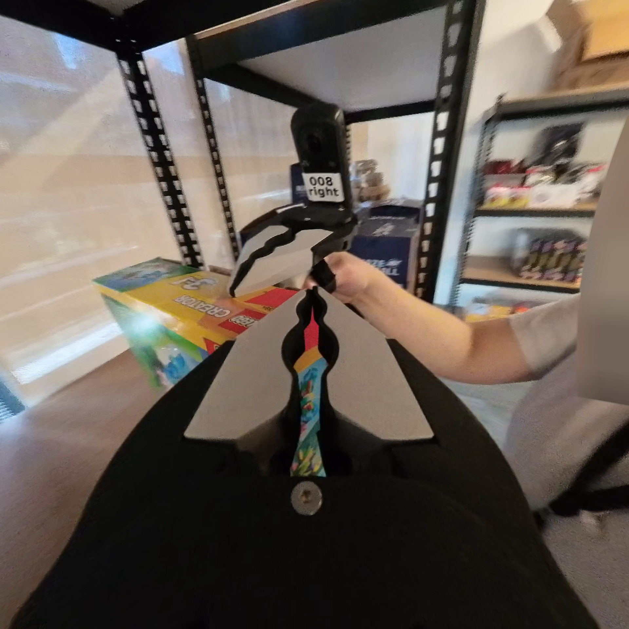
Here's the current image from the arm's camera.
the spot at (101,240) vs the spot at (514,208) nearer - the spot at (101,240)
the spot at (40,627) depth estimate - 3.9 cm
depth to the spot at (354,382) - 7.9 cm
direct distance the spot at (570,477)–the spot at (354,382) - 36.0 cm
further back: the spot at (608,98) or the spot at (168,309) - the spot at (608,98)
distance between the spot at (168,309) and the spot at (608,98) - 263.8 cm
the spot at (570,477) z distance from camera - 27.8 cm
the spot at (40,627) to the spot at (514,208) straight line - 238.0 cm
